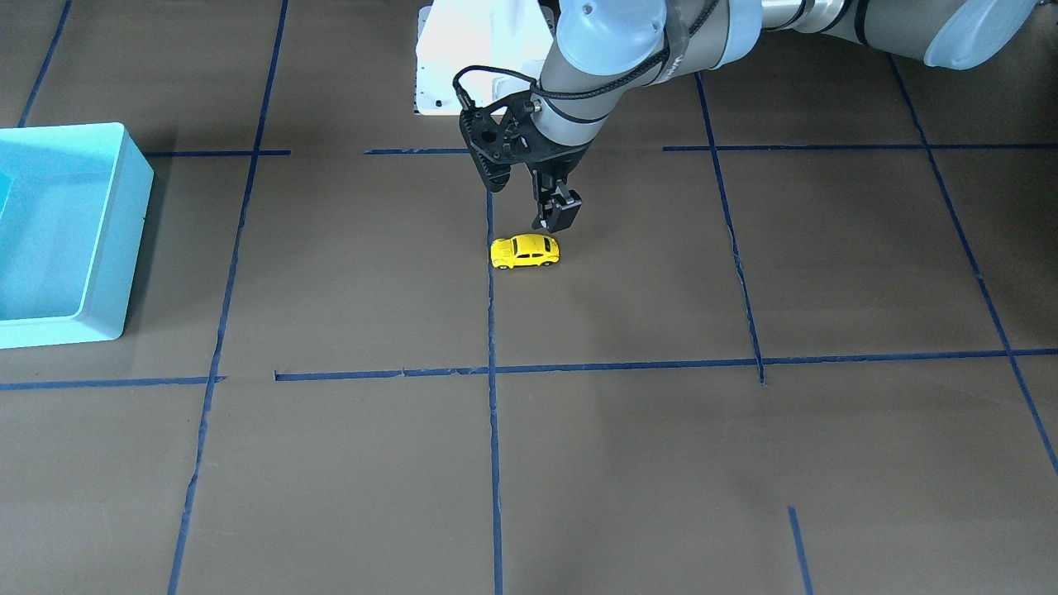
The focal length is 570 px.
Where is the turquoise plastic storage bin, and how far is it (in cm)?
(74, 198), 91.8 cm
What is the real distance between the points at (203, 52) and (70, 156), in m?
0.307
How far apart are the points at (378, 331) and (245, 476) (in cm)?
25.9
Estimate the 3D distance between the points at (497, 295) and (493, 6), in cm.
45.7
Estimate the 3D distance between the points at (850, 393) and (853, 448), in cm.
8.1
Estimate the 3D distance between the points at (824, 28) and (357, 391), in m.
0.792
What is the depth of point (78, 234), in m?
0.889
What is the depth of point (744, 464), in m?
0.793
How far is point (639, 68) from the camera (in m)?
0.465
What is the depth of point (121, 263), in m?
0.832
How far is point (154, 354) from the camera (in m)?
0.819
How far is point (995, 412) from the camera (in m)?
0.844
